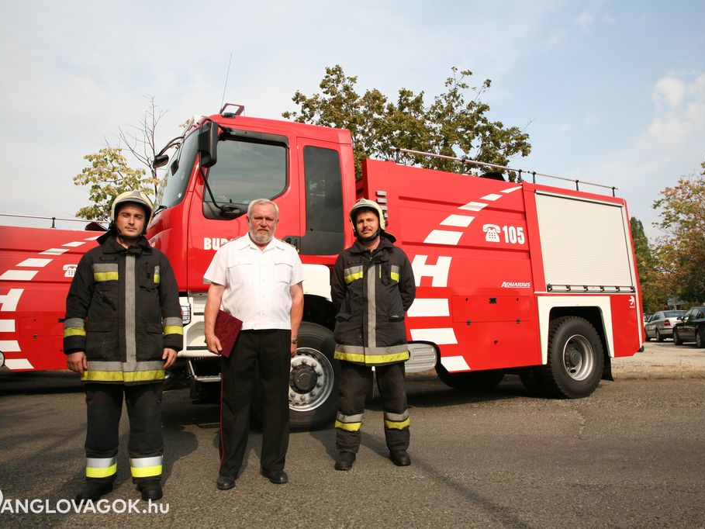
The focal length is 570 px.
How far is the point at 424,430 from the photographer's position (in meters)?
5.33

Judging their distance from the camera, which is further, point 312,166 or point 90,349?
point 312,166

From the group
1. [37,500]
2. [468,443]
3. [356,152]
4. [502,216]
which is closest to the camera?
[37,500]

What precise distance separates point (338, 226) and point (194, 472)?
2604mm

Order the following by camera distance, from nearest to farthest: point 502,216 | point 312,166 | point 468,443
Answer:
point 468,443 < point 312,166 < point 502,216

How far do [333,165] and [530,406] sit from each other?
3.65 metres

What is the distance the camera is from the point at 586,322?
7.44 meters

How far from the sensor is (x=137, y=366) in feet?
11.2

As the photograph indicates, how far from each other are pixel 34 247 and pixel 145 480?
785cm

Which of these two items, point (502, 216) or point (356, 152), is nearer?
point (502, 216)

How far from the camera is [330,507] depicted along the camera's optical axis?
10.3 ft

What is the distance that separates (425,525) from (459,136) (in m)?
15.9

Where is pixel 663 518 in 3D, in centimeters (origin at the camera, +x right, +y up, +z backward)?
(160, -131, -290)

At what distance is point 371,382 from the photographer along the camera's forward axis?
14.6 feet

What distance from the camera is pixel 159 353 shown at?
3.49 meters

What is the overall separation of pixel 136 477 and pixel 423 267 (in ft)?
11.6

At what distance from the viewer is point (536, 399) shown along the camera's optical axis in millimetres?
7343

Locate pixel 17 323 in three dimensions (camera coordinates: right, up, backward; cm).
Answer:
(-534, -93, -922)

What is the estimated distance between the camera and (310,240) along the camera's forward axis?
5.38 m

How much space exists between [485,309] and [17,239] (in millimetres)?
7914

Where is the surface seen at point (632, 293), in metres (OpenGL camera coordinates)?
(3.98, -0.41, -8.01)

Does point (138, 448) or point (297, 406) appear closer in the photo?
point (138, 448)

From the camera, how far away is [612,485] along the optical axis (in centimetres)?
347
